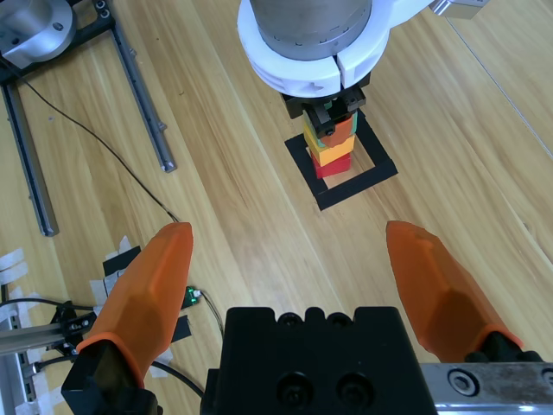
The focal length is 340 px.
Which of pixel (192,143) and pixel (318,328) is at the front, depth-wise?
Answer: Looks like pixel (318,328).
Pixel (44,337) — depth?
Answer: Depth: 382 millimeters.
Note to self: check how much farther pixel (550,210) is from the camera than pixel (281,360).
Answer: My estimate is 294 millimeters.
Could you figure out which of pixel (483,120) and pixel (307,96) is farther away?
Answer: Pixel (483,120) is more distant.
